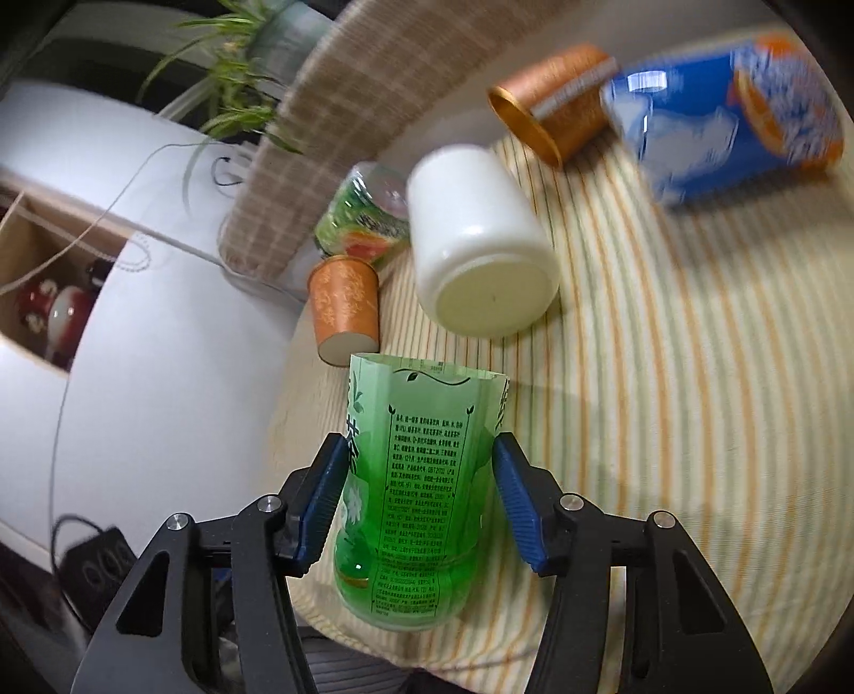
measured depth of the orange paper cup at pixel <342, 285>: 10.9 inches
true width of the orange paper cup at pixel <342, 285>: 2.3 inches
approx. length of the orange paper cup at pixel <342, 285>: 4.0 inches
